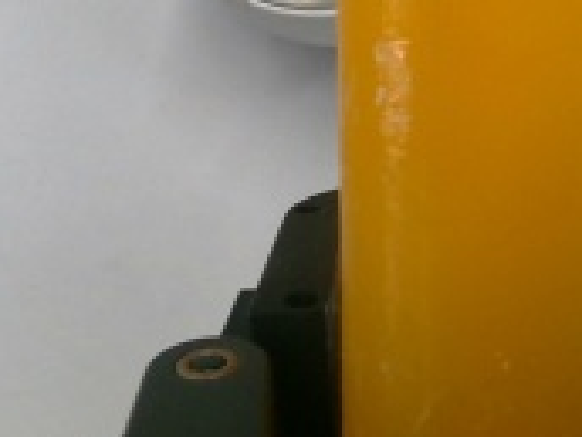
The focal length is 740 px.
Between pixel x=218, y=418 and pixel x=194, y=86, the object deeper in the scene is pixel x=194, y=86.
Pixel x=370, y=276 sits 2.9 inches from the camera.
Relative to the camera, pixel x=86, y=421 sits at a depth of 8.8 inches.
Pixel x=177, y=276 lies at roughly 9.0 inches from the camera.
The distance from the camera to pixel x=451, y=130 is 2.9 inches.
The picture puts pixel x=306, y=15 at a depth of 7.7 inches.
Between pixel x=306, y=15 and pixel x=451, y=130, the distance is 5.1 inches.
